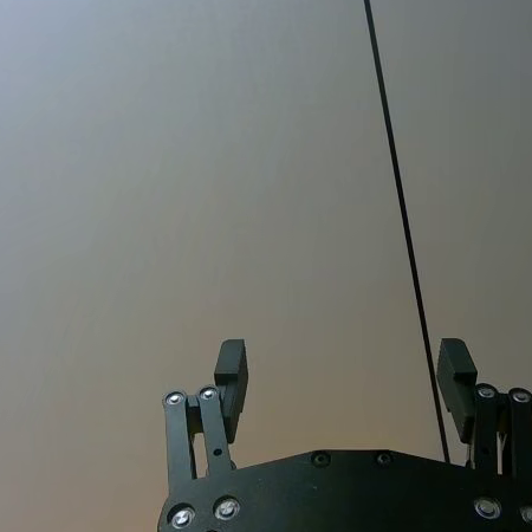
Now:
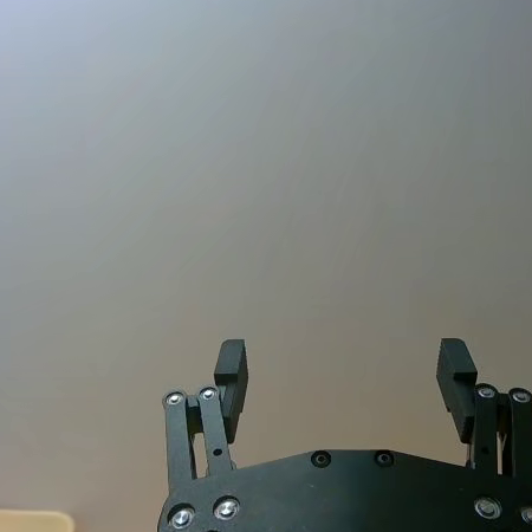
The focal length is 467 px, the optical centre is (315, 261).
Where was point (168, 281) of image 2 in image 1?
[20, 314]
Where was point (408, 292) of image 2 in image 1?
[263, 297]
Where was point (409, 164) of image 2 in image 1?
[250, 178]
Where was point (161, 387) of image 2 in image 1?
[24, 425]
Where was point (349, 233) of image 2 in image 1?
[202, 247]
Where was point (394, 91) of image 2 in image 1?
[229, 111]
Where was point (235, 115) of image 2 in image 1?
[75, 139]
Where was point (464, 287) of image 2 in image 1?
[312, 287]
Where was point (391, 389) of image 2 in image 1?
[259, 390]
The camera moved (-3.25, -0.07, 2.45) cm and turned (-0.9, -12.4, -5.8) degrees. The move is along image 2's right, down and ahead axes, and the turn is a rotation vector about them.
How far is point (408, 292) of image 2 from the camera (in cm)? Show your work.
Match in image 1: (263, 297)
Lens distortion: small
With the camera's turn undone = (263, 297) rotated by (0.9, 12.4, 5.8) degrees = (361, 289)
Disparity in x = 361 − 408 = -47 px
Pixels from centre = 361 − 315 = 46 px
Depth = (focal length × move right − pixels from centre × move ahead) ÷ disparity = (467 × (-3.25) − 46 × 2.45) ÷ (-47) = (-1517.75 − 112.7) ÷ (-47) = -1630.45 ÷ (-47) = 34.7 cm
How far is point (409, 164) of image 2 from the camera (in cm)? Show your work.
Match in image 1: (250, 178)
Lens distortion: small
With the camera's turn undone = (250, 178) rotated by (0.9, 12.4, 5.8) degrees = (360, 170)
Disparity in x = 360 − 409 = -49 px
Pixels from centre = 360 − 315 = 45 px
Depth = (focal length × move right − pixels from centre × move ahead) ÷ disparity = (467 × (-3.25) − 45 × 2.45) ÷ (-49) = (-1517.75 − 110.25) ÷ (-49) = -1628 ÷ (-49) = 33.2 cm
